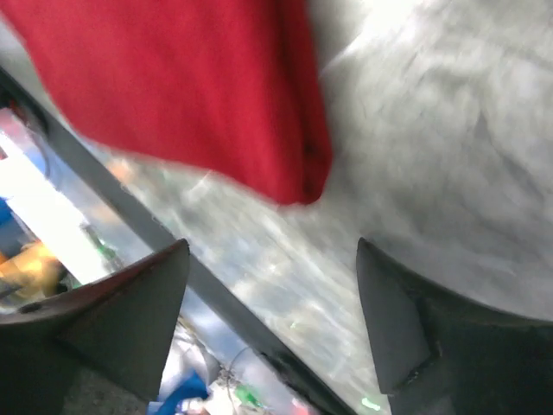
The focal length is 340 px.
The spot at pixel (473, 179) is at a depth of 0.10 m.
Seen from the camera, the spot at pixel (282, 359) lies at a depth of 0.35 m.
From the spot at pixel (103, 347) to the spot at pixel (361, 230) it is 0.10 m.
